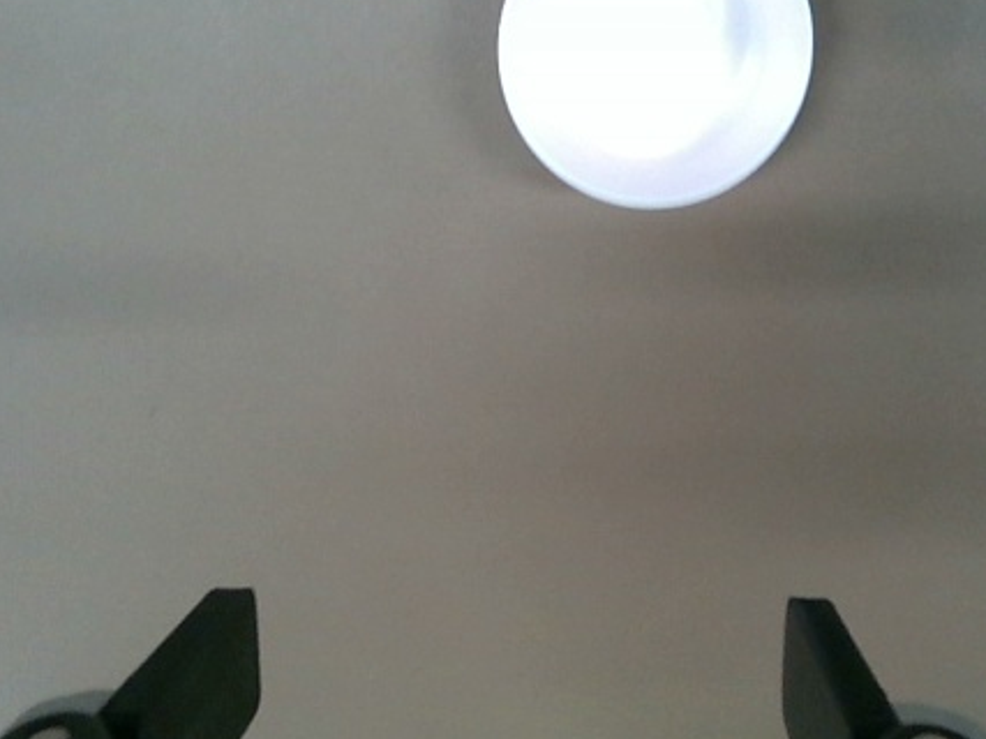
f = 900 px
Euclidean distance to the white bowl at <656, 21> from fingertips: 278 mm
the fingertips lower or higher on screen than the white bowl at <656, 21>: lower
